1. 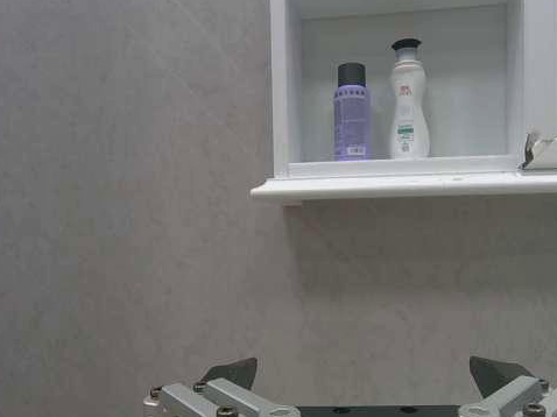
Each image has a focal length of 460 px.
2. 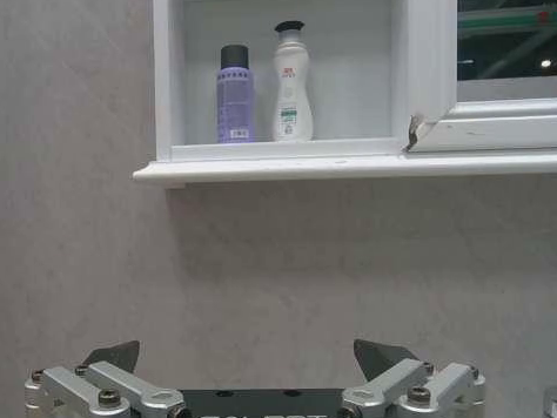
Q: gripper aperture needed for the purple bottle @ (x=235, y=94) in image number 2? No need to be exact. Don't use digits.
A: four centimetres
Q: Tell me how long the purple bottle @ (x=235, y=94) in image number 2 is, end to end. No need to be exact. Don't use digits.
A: twelve centimetres
